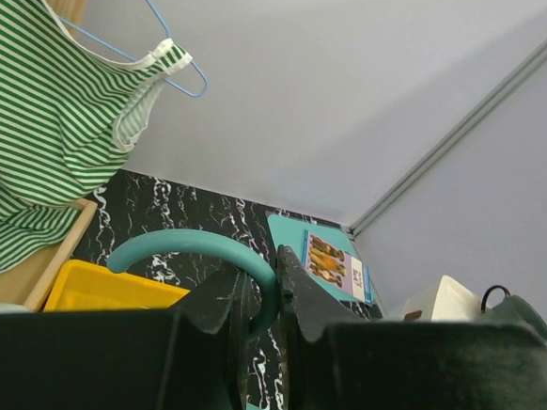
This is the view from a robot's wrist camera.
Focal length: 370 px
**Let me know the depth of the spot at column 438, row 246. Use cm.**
around 99.7 cm

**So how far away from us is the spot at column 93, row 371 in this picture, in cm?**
around 3.1 cm

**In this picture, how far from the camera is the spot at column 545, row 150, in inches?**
around 32.8 in

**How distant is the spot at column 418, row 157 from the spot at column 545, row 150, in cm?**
around 30.7 cm

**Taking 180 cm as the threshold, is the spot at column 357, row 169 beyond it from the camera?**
no

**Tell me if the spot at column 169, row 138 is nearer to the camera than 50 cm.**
no

